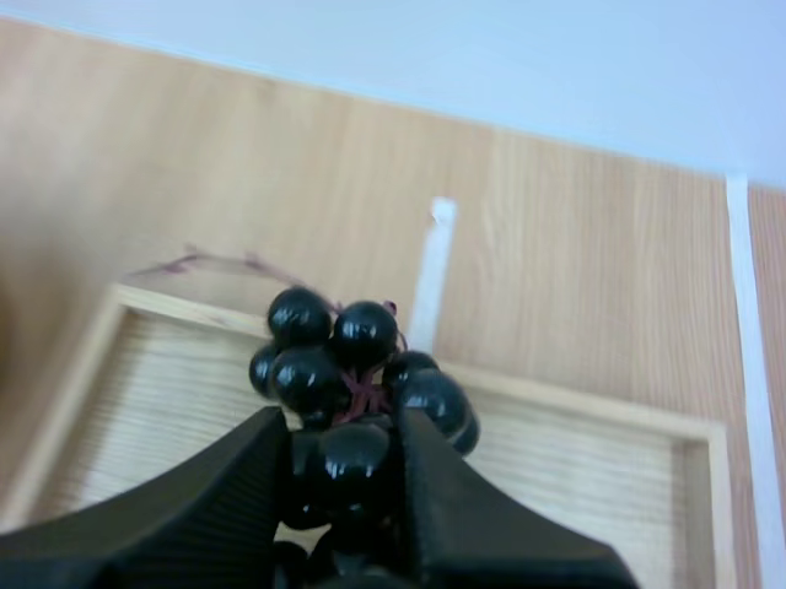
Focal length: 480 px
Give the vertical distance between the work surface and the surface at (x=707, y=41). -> 73 millimeters
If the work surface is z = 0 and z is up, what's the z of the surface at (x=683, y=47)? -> 69 millimeters
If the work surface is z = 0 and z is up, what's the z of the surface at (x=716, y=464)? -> 23 millimeters
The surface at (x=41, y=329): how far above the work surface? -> 0 millimeters
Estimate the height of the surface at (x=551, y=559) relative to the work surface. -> 157 millimeters
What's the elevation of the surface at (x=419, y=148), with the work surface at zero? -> 0 millimeters
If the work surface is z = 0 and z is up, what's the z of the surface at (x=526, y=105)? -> 18 millimeters
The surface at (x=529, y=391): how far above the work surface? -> 23 millimeters
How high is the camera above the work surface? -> 210 millimeters
